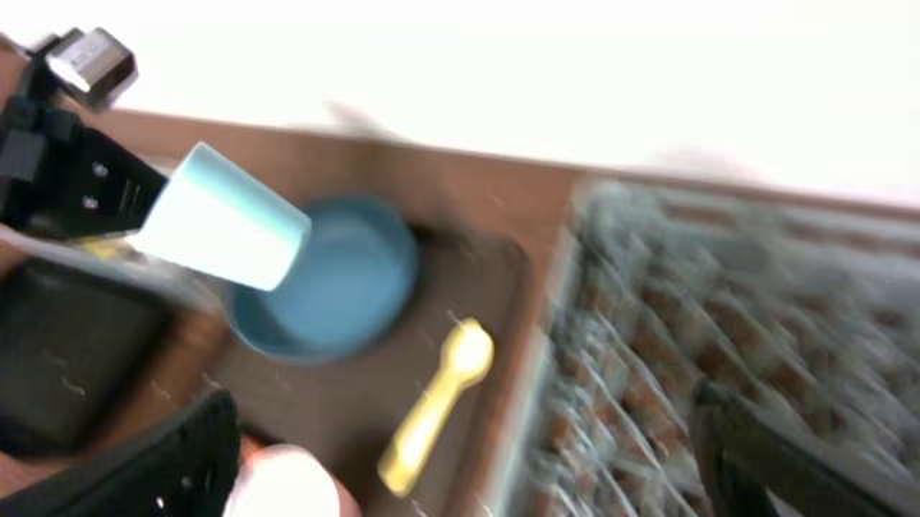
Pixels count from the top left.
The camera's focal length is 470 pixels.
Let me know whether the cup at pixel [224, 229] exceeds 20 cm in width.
No

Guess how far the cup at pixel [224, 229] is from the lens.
29.4 cm

